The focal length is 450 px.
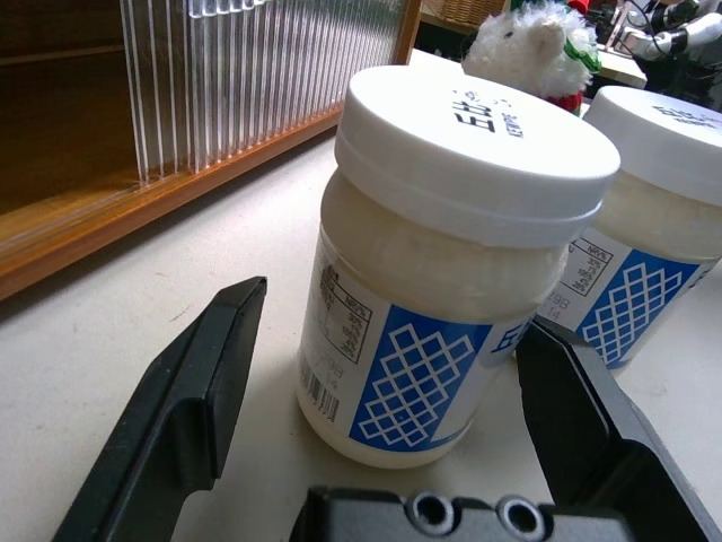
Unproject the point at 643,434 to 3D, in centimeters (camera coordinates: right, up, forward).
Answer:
(4.5, -2.5, 6.9)

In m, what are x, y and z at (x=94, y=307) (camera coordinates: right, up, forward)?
(-0.094, -0.012, 0.155)

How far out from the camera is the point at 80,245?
0.525 ft

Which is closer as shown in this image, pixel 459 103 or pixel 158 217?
pixel 459 103

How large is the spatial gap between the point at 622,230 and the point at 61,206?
0.659 feet

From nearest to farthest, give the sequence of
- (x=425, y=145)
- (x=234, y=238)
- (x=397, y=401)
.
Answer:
(x=425, y=145), (x=397, y=401), (x=234, y=238)

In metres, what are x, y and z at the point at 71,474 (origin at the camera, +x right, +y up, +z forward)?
(-0.073, -0.051, 0.110)

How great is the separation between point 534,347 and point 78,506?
8.7 centimetres

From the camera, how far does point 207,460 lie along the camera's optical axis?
0.07 meters

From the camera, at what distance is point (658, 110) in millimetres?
132

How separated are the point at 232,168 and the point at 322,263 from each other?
0.15 meters

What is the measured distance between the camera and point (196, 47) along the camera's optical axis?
173mm

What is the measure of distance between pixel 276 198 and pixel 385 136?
170 millimetres

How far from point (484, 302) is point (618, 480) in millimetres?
36

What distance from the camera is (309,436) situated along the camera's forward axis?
0.13 m

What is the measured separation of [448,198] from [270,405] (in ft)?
0.29

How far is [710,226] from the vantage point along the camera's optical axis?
0.12 m

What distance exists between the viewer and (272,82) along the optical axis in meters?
0.23

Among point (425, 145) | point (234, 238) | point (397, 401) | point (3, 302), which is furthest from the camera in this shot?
point (234, 238)

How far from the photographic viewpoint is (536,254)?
0.267 ft

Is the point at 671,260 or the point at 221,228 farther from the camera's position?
the point at 221,228

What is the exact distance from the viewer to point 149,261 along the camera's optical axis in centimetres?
17.9

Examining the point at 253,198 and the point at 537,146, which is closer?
the point at 537,146
